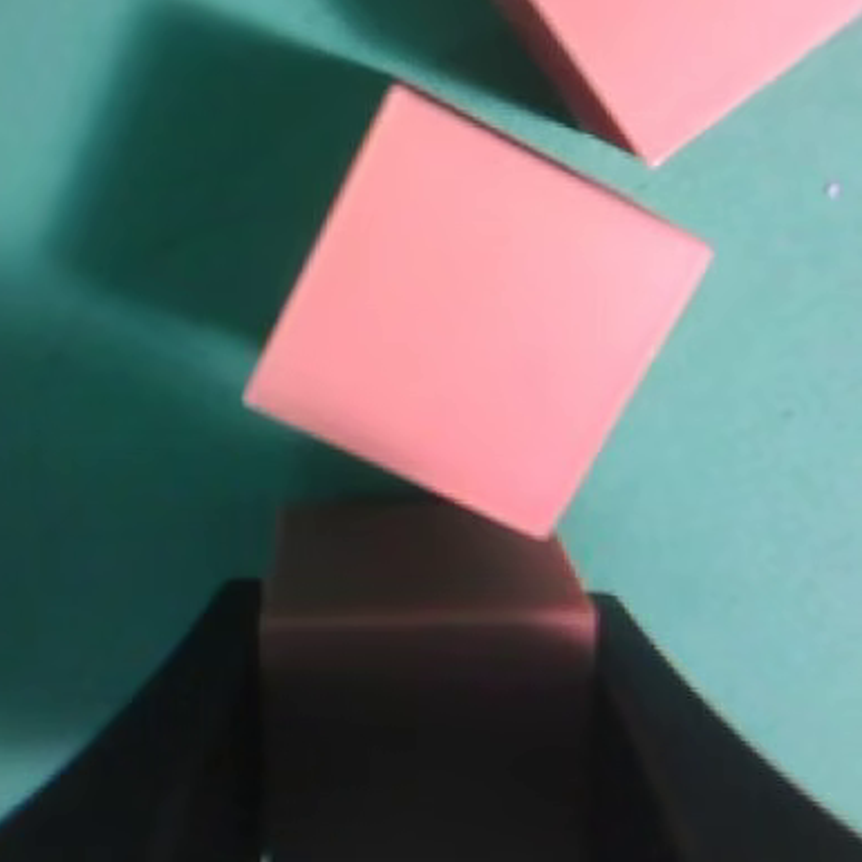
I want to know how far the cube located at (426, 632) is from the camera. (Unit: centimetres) 9.8 centimetres
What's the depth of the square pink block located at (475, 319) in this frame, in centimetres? 9.3 centimetres
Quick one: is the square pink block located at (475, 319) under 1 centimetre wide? no
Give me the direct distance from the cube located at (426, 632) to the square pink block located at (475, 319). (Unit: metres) 0.029 metres
